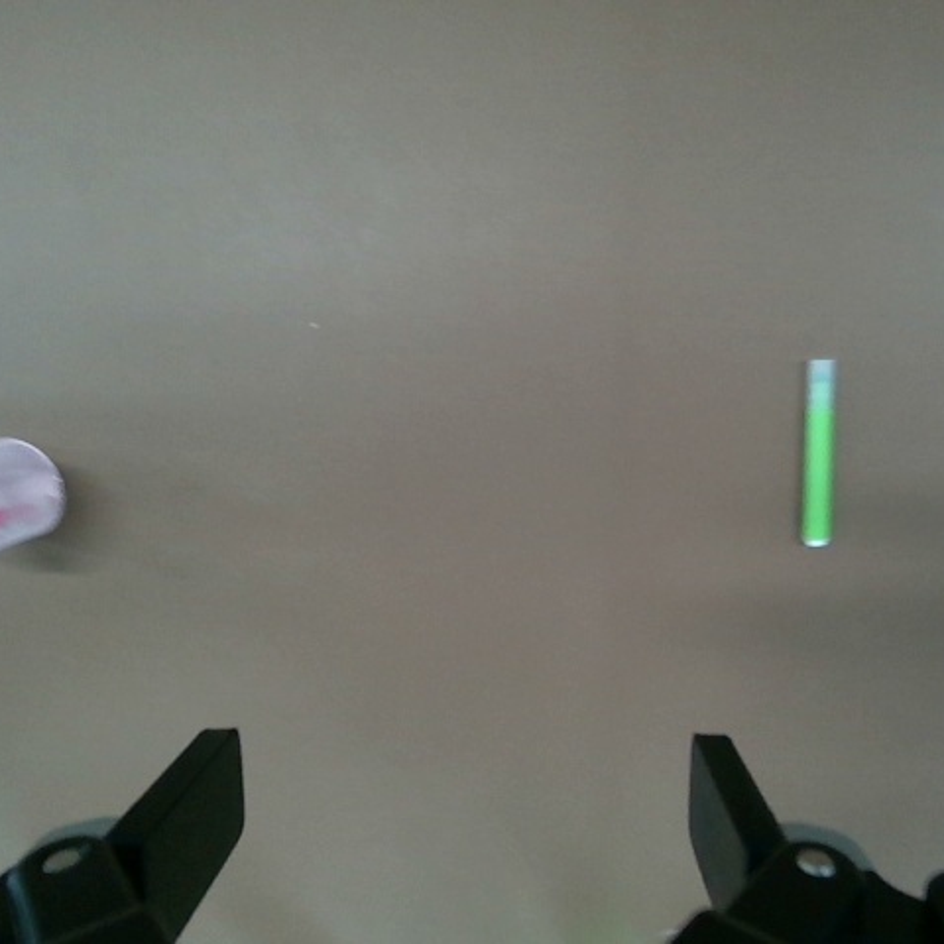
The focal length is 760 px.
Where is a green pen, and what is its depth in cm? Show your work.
Position in the image: (821, 372)
Opposite edges: (816, 545), (819, 361)
Size in pixels = √((819 − 816)² + (545 − 361)²) = 184 px
Real size ≈ 13.1 cm
Distance from the camera = focal length × real size / size in pixels = 760 × 13.1 / 184 = 54.1 cm
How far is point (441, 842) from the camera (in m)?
0.642
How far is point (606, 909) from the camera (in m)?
0.635
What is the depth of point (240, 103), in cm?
53.8
